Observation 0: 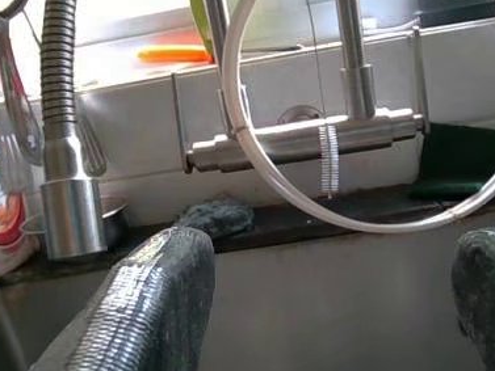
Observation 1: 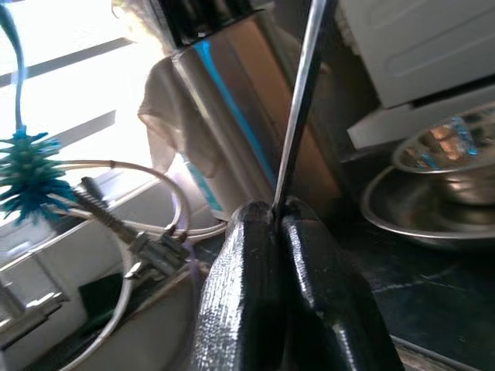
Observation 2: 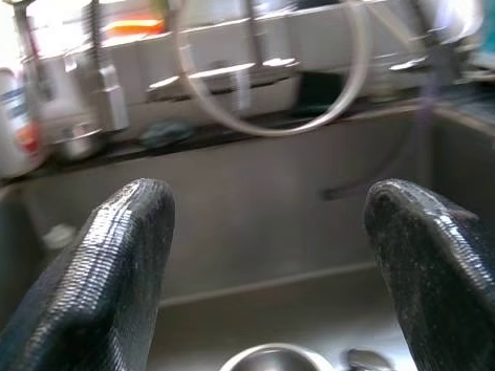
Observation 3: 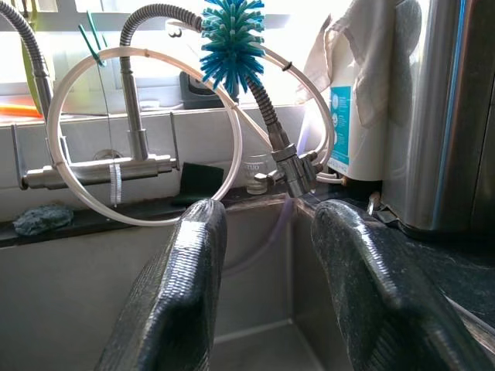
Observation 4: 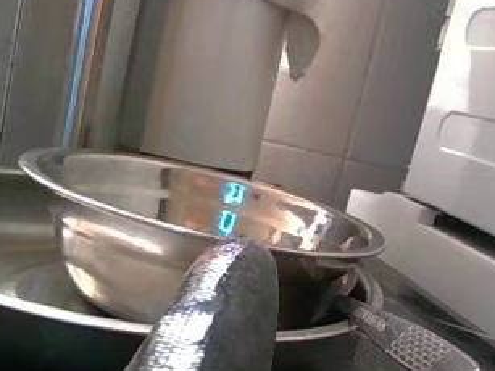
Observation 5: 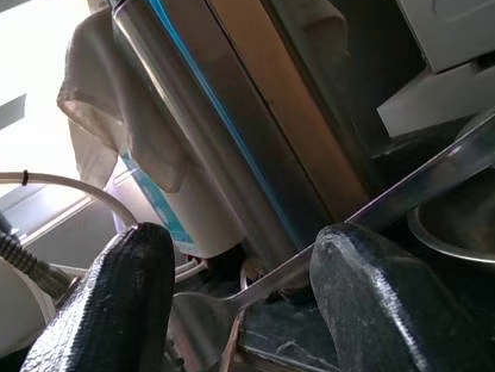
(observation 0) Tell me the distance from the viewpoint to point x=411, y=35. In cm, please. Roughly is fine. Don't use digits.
forty centimetres
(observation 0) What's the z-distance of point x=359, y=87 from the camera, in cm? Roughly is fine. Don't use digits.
thirty-nine centimetres
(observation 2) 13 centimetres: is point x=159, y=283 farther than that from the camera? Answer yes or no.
no
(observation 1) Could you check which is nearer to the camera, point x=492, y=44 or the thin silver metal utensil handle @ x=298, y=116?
the thin silver metal utensil handle @ x=298, y=116
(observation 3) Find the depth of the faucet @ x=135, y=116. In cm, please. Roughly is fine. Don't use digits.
thirty-nine centimetres
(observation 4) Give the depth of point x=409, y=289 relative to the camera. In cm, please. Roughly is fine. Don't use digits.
forty-one centimetres
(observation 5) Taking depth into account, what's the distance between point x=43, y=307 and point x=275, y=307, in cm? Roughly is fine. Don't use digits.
twenty-four centimetres
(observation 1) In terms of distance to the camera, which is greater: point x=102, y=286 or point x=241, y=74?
point x=102, y=286
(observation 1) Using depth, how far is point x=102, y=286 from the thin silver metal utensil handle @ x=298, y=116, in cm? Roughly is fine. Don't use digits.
forty-seven centimetres
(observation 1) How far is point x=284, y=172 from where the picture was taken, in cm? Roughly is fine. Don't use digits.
eight centimetres
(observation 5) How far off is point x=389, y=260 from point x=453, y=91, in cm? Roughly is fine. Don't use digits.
fifty-three centimetres
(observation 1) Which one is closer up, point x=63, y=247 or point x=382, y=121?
point x=63, y=247
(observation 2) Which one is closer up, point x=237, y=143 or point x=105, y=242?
point x=105, y=242
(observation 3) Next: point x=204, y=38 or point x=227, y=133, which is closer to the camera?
point x=204, y=38
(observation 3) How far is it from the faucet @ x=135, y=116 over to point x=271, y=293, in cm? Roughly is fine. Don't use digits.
thirty-four centimetres
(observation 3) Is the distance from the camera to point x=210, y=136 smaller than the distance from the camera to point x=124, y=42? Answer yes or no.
no
